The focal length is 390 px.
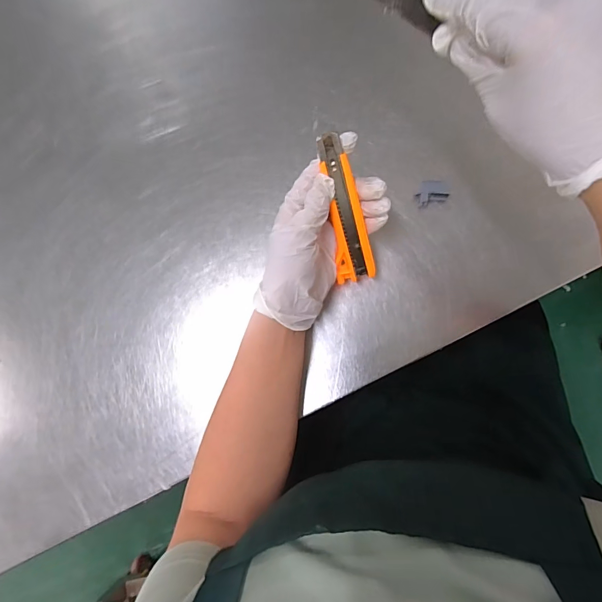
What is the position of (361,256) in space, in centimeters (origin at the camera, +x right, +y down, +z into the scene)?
(5.9, -4.3, 37.5)

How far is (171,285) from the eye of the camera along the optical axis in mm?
428

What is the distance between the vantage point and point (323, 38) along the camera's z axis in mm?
458

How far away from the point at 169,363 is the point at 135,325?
0.06 metres

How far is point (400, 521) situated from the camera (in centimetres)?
24.4

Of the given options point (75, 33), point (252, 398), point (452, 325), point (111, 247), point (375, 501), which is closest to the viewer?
point (375, 501)

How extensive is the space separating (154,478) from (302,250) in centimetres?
28.4

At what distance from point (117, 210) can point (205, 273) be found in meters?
0.13

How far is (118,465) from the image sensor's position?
15.93 inches

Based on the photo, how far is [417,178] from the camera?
16.41 inches

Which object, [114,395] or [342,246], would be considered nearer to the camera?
[342,246]

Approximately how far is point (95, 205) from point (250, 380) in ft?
0.96

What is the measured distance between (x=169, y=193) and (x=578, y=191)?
0.40 m

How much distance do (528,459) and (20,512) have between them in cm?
57.2

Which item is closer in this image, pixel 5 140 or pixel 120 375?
pixel 120 375

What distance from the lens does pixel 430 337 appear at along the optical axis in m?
0.40

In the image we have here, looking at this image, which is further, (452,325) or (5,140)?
(5,140)

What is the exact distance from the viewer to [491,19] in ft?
0.63

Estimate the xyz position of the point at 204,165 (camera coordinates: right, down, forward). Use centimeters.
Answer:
(-11.3, -15.8, 45.2)

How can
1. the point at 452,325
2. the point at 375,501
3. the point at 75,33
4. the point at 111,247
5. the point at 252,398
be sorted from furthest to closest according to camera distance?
the point at 75,33, the point at 111,247, the point at 452,325, the point at 252,398, the point at 375,501

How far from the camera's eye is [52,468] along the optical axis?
419mm

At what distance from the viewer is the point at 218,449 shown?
1.118ft

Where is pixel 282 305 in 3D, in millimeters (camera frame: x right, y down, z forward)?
(-16, 4, 334)
